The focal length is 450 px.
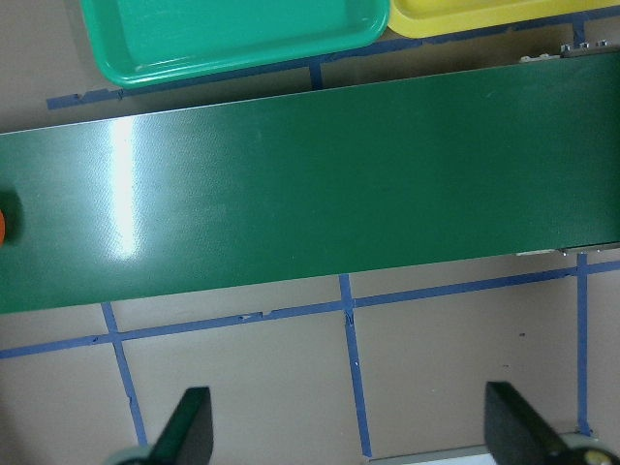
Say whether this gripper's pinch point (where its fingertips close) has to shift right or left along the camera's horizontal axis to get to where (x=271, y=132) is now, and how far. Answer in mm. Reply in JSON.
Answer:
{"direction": "left", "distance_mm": 45}

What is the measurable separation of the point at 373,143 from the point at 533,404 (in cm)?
34.8

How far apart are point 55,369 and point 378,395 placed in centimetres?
34.8

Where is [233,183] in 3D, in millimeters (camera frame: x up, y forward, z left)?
(37, 361, 66)

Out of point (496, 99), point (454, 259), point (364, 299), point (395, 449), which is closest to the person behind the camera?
point (496, 99)

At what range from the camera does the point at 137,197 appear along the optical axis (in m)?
0.364

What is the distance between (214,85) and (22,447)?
458 mm

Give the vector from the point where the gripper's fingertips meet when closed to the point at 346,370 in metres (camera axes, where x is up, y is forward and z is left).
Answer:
(-0.090, 0.317, -0.022)

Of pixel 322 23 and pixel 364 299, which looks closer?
pixel 322 23

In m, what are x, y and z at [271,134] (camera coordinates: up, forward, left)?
(0.075, 0.352, 0.034)

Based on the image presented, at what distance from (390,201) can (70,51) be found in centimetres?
31.8

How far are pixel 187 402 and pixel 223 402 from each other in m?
0.384

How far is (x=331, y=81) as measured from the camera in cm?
40.8

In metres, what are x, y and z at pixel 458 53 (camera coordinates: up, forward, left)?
(0.158, 0.401, -0.128)

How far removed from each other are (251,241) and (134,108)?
0.174 m

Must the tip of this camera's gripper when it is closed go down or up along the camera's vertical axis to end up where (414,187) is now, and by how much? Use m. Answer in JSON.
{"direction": "up", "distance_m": 0.094}

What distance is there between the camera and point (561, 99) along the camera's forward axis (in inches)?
13.56

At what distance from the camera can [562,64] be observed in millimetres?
339

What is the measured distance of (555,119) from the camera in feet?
1.141

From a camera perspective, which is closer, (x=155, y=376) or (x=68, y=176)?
(x=68, y=176)

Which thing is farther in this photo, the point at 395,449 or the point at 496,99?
the point at 395,449

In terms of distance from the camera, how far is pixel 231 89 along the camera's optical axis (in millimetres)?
410

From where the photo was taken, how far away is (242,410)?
0.489m

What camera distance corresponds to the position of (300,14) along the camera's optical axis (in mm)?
390

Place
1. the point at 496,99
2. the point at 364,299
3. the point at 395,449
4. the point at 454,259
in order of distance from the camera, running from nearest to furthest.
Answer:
the point at 496,99 < the point at 454,259 < the point at 364,299 < the point at 395,449

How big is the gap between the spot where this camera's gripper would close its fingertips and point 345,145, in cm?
23.1

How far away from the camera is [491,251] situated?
0.370 m
